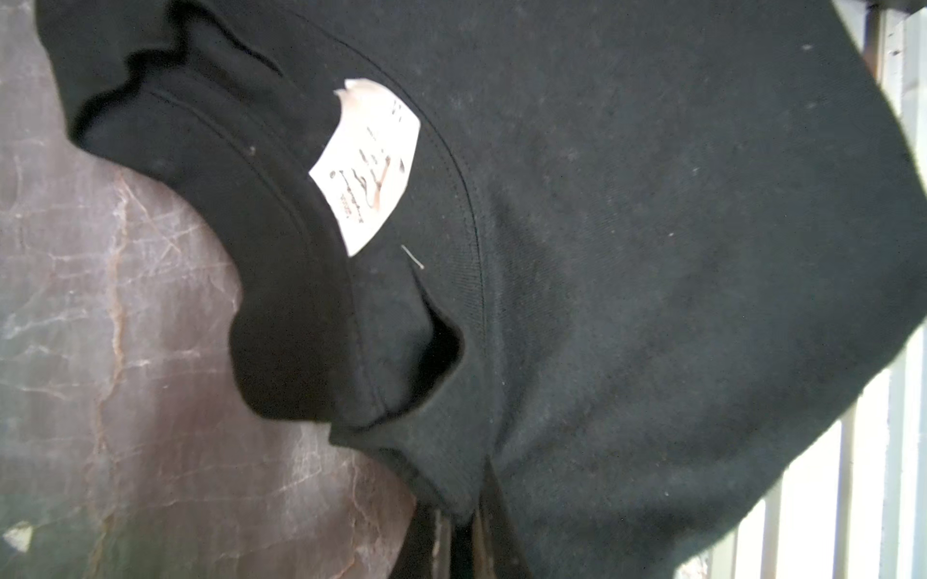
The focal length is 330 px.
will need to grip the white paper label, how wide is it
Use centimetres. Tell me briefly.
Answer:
Roughly 2.7 cm.
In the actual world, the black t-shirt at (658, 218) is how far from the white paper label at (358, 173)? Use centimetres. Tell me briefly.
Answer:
They're about 9.9 cm apart.
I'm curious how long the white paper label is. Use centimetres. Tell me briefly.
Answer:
Approximately 4.7 cm.
